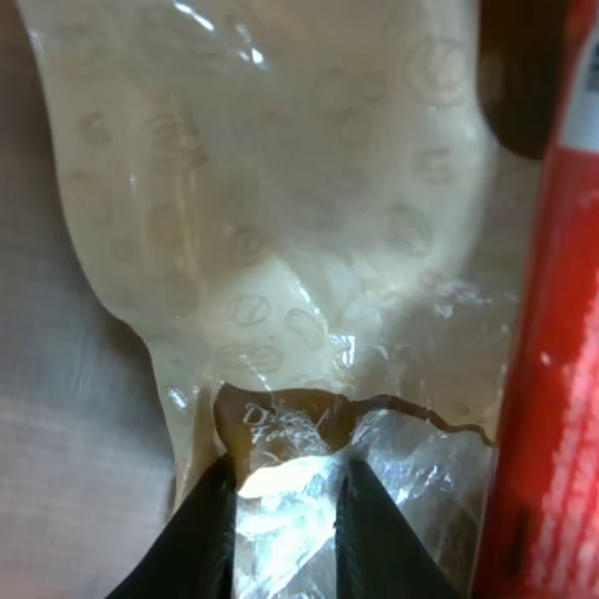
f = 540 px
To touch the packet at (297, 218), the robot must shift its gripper zero centimetres right, five centimetres up and zero centimetres back.
